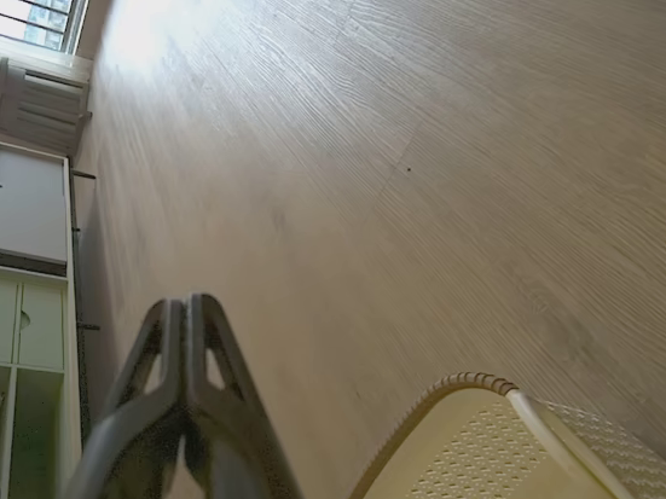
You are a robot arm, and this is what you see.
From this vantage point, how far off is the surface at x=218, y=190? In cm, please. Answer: I'd estimate 133.9 cm.
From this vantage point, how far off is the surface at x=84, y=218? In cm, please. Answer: I'd estimate 282.7 cm.
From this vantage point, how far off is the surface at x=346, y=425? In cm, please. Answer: I'd estimate 82.0 cm.
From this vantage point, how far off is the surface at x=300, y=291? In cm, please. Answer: I'd estimate 97.2 cm.
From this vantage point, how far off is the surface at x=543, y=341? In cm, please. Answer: I'd estimate 60.3 cm.
